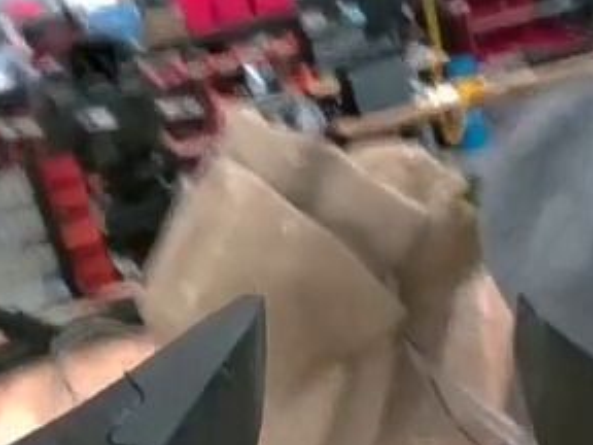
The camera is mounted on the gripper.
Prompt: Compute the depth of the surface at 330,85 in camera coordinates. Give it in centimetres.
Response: ~260.7 cm

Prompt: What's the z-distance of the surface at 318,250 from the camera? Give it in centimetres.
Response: ~33.3 cm

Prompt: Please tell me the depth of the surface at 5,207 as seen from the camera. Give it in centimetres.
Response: ~287.3 cm

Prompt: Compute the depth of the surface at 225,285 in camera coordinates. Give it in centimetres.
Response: ~34.5 cm

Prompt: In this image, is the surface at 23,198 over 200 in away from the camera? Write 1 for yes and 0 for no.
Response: 0

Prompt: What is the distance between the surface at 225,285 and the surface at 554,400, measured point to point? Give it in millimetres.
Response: ~266 mm

